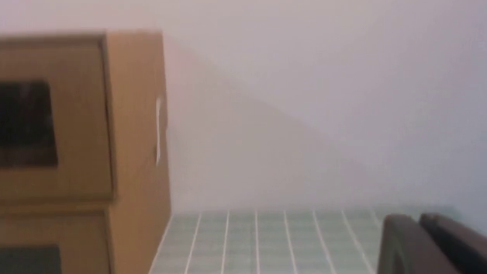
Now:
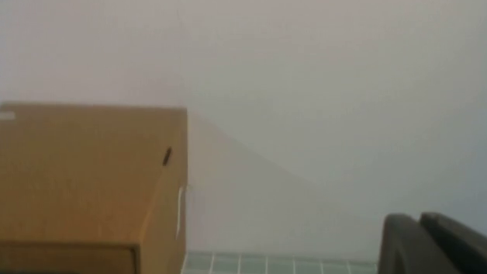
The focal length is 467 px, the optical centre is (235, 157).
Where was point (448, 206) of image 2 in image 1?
[422, 123]
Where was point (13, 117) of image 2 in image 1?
out of view
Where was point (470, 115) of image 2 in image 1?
[426, 22]
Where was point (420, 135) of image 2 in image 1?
[382, 48]
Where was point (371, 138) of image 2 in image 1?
[335, 56]
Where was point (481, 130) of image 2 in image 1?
[440, 37]
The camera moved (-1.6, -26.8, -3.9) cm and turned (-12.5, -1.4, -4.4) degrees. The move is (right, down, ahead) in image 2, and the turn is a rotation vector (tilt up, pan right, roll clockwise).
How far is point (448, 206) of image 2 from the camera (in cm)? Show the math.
Same point in image 1: (422, 123)
Lens distortion: small
Without the rotation = (422, 123) rotated by (12.5, 1.4, 4.4) degrees = (449, 32)
Disparity in y = 32 - 206 = -174 px
Pixels from centre = 32 - 157 = -125 px
Depth = (focal length * move down - pixels from centre * move ahead) / disparity = (467 * (-26.8) - (-125) * (-3.9)) / (-174) = (-12515.6 - 487.5) / (-174) = -13003.1 / (-174) = 74.7 cm
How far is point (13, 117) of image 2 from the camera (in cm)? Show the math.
Same point in image 1: out of view, so can't triangulate
Estimated depth ~ 68.0 cm
